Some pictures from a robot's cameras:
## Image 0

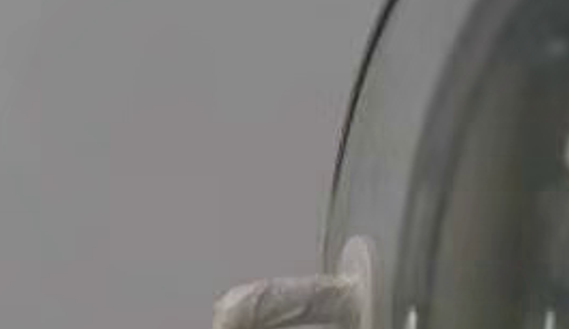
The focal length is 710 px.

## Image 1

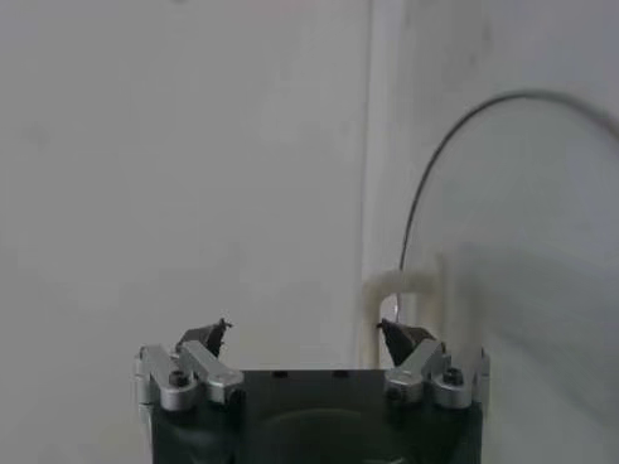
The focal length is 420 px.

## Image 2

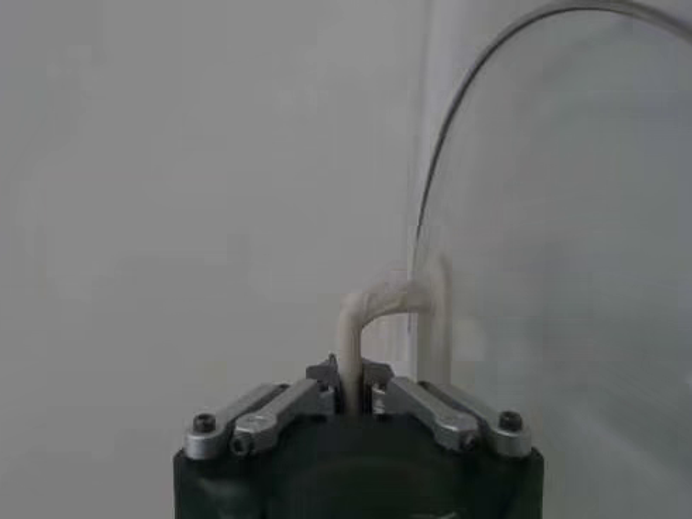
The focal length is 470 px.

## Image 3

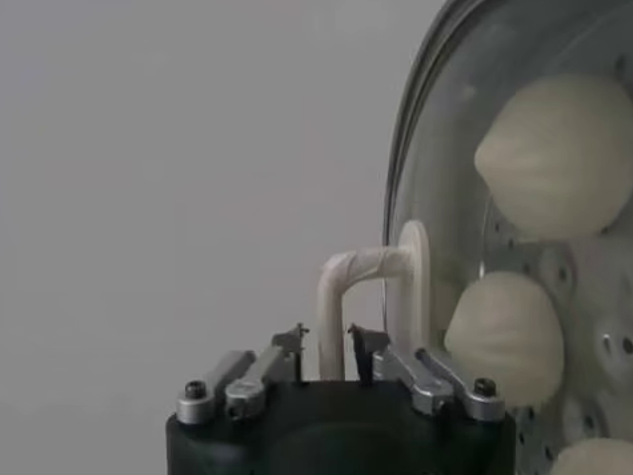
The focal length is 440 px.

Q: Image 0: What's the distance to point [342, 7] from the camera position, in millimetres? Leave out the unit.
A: 567
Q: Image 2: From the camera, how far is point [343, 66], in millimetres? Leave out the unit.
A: 494
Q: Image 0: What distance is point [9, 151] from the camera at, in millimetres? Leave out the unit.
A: 486
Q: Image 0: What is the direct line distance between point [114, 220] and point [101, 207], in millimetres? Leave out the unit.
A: 13
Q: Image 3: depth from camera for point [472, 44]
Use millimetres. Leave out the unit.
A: 200
